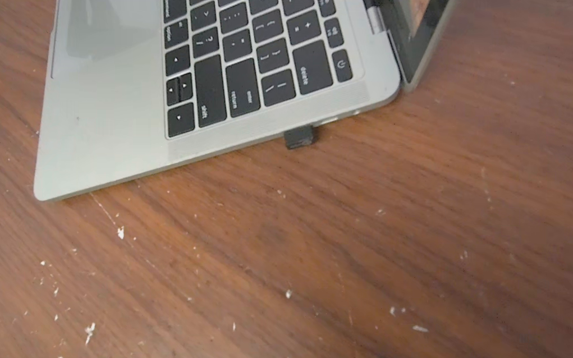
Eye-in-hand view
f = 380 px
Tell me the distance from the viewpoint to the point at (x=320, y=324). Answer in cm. That's 16.1 cm.
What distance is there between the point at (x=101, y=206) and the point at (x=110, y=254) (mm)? My estimate is 29 mm.
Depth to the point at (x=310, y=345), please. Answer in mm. 160 mm or so.
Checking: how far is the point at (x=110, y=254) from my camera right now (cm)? About 19.4 cm.
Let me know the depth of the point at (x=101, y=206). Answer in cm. Roughly 20.6 cm.
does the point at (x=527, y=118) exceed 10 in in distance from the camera Nope.
